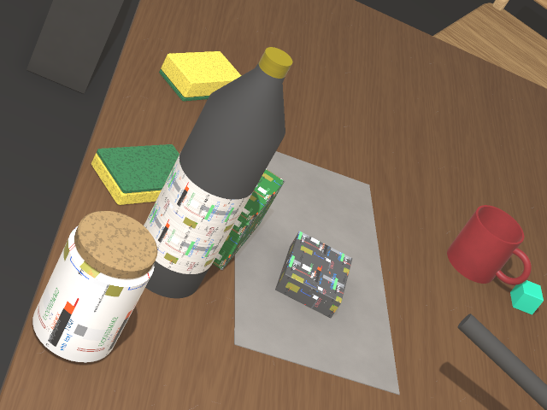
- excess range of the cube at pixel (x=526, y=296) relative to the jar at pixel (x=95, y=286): 1.6 ft.
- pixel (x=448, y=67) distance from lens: 6.7 ft.
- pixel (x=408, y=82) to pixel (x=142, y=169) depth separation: 1.8 ft.
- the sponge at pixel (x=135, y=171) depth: 4.6 ft.
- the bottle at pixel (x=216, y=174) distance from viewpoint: 3.9 ft.
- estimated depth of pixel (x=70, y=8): 8.1 ft.
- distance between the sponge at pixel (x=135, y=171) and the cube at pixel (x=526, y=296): 1.8 ft.
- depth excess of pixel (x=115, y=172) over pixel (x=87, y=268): 0.9 ft.
